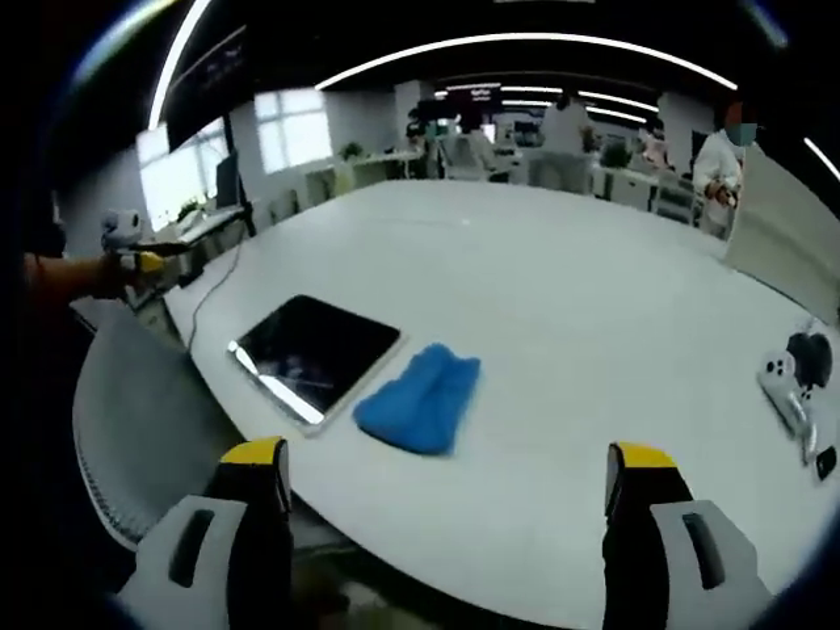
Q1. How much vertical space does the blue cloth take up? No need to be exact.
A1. Approx. 21 millimeters.

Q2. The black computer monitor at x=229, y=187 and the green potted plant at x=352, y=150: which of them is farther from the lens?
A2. The green potted plant.

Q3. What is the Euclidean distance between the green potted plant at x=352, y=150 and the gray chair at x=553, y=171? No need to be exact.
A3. Approx. 3509 millimeters.

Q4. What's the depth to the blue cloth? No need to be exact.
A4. Approx. 223 millimeters.

